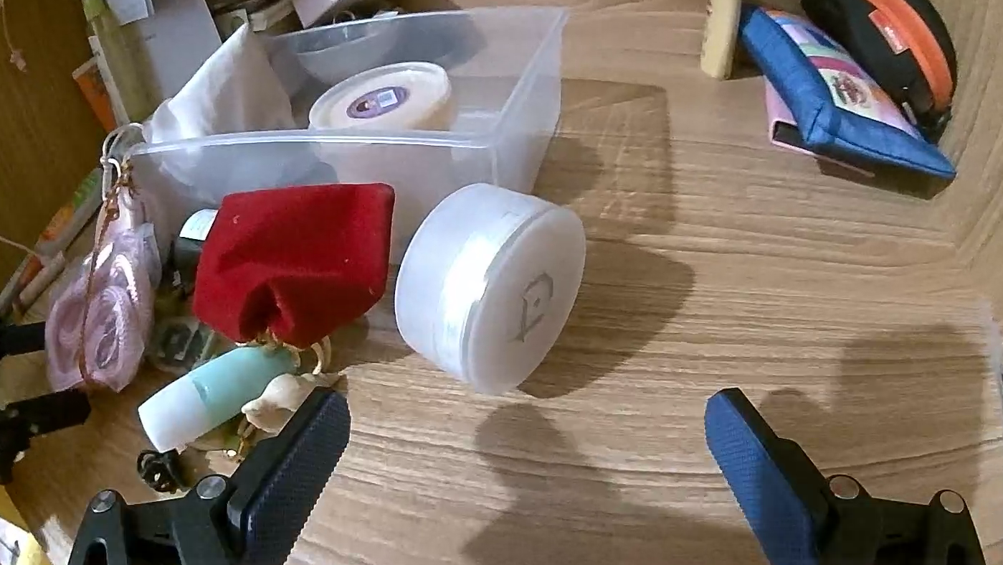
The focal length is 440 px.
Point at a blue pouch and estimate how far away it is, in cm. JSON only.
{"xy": [841, 111], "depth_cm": 18.6}
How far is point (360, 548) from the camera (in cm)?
11.7
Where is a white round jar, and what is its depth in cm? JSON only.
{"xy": [490, 283], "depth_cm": 11.4}
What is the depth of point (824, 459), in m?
0.123
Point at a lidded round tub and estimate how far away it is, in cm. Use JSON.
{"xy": [382, 97], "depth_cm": 18.2}
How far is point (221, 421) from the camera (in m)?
0.131
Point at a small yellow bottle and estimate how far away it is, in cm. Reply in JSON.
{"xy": [723, 18], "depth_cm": 28.0}
